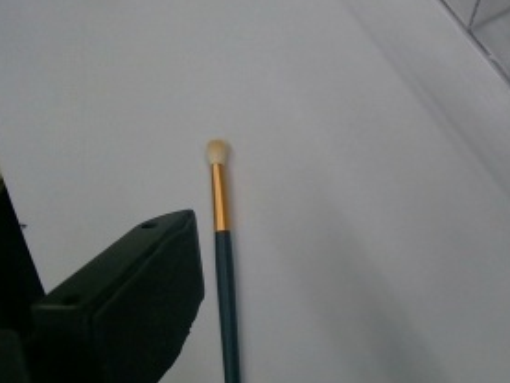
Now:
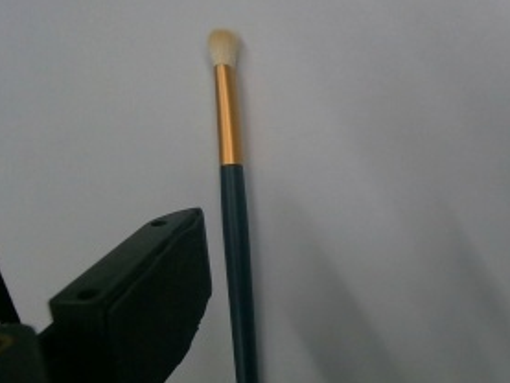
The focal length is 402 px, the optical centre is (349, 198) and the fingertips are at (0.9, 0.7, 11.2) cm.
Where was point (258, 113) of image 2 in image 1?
[242, 195]
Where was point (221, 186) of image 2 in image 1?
[215, 246]
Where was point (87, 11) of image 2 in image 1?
[120, 128]
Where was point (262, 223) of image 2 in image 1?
[247, 273]
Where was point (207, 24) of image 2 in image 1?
[206, 136]
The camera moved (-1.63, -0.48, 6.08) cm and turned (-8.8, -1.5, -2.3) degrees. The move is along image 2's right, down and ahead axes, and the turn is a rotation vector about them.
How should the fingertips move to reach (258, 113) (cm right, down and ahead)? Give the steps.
In image 1: (242, 195)
Lens distortion: small
Corrected for the turn = (242, 195) rotated by (8.8, 1.5, 2.3) degrees = (253, 129)
Disparity in y = 129 - 113 = 16 px
Pixels from centre = 129 - 198 = -69 px
Depth = (focal length * move down - pixels from centre * move ahead) / disparity = (402 * (-0.48) - (-69) * 6.08) / 16 = (-192.96 - (-419.52)) / 16 = 226.56 / 16 = 14.2 cm
Right of the camera = (x - centre x) * depth / focal length = (258 - 349) * 14.2 / 402 = -3.2 cm
Down from the camera = (y - centre y) * depth / focal length = (113 - 198) * 14.2 / 402 = -3.0 cm
From the fingertips = (right, down, depth) - fingertips = (-3.2, -3.0, 14.2) - (0.9, 0.7, 11.2) = (-4.1, -3.7, 3.0) cm
Is that point where the fingertips would close? no
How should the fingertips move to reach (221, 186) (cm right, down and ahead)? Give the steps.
In image 1: (215, 246)
Lens distortion: small
Corrected for the turn = (215, 246) rotated by (8.8, 1.5, 2.3) degrees = (227, 179)
Disparity in y = 179 - 186 = -7 px, too small to triangulate
Estimated depth ~ 13.4 cm
Right of the camera = (x - centre x) * depth / focal length = (221 - 349) * 13.4 / 402 = -4.3 cm
Down from the camera = (y - centre y) * depth / focal length = (186 - 198) * 13.4 / 402 = -0.4 cm
From the fingertips = (right, down, depth) - fingertips = (-4.3, -0.4, 13.4) - (0.9, 0.7, 11.2) = (-5.2, -1.1, 2.2) cm
Is that point where the fingertips would close? no
